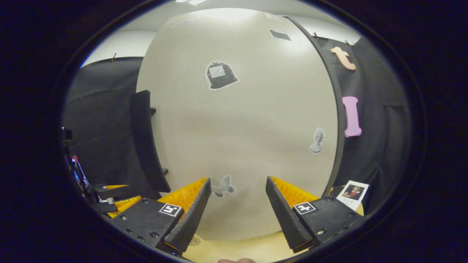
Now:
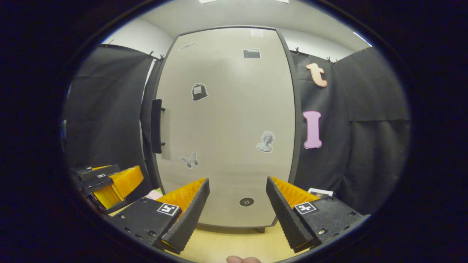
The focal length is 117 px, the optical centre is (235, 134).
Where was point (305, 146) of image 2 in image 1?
[346, 134]
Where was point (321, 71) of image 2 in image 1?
[346, 54]
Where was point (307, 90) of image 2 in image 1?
[339, 74]
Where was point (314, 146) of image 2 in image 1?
[355, 134]
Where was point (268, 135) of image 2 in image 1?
[320, 132]
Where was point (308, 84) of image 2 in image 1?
[339, 68]
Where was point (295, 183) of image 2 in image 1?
[337, 175]
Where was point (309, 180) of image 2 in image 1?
[350, 172]
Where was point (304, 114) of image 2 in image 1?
[343, 99]
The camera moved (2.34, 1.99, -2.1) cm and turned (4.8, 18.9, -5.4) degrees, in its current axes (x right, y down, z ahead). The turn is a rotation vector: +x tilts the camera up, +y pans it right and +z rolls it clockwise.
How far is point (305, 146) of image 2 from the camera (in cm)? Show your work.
Match in image 1: (346, 134)
Lens distortion: too large to triangulate
Estimated depth ≈ 70.1 cm
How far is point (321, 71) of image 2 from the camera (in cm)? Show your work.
Match in image 1: (346, 54)
Lens distortion: too large to triangulate
Estimated depth ≈ 64.6 cm
